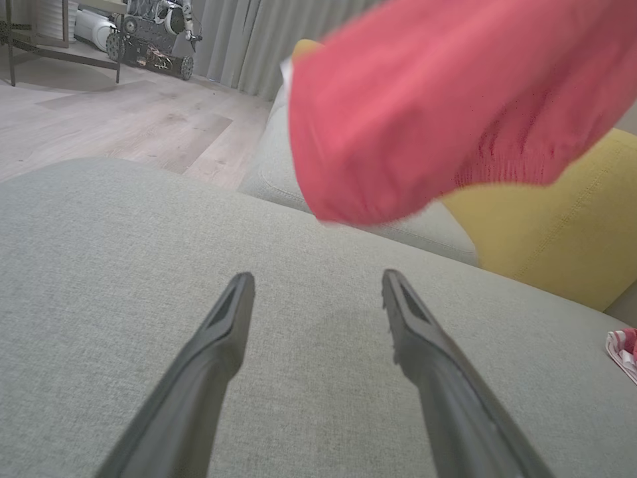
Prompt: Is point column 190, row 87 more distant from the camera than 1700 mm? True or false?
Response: true

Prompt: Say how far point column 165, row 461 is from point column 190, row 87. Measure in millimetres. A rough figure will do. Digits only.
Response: 3224

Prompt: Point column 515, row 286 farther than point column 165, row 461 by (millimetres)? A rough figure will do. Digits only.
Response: 478

